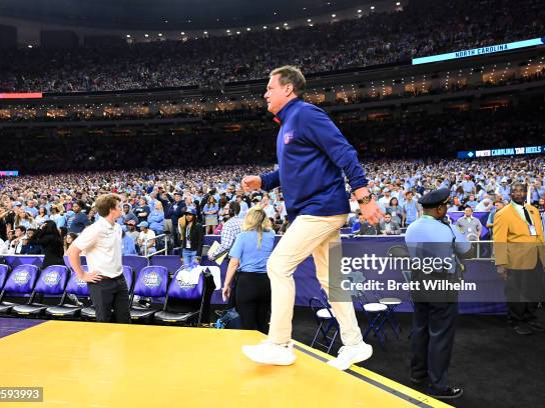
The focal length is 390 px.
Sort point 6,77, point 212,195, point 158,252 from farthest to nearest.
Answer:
point 6,77 → point 212,195 → point 158,252

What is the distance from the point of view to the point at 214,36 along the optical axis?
149 ft

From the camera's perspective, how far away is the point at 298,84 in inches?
94.2

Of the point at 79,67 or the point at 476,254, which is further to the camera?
the point at 79,67

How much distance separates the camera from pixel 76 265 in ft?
12.4

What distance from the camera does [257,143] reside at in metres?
39.8

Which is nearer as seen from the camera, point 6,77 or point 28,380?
point 28,380

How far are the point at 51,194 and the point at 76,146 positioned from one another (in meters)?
27.2

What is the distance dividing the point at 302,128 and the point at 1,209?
38.3ft

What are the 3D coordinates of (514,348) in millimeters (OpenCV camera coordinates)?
(3145, 1881, 5082)

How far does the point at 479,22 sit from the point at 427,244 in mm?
35846

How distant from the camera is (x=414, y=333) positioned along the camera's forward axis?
423cm

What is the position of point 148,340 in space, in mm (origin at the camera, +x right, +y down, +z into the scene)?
(-877, 970, 2780)

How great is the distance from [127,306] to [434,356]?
3.14m

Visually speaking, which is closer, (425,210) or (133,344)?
(133,344)

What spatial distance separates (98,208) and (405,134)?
1386 inches

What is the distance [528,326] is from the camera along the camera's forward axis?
568 cm

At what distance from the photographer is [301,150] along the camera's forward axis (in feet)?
7.34

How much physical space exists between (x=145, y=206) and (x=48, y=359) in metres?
9.25

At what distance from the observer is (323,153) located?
2228 millimetres

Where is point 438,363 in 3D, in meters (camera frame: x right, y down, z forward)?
(1.66, 1.60, 3.91)

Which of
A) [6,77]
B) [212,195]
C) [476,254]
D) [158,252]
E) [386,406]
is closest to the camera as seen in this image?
[386,406]

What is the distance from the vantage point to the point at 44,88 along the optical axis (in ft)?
129
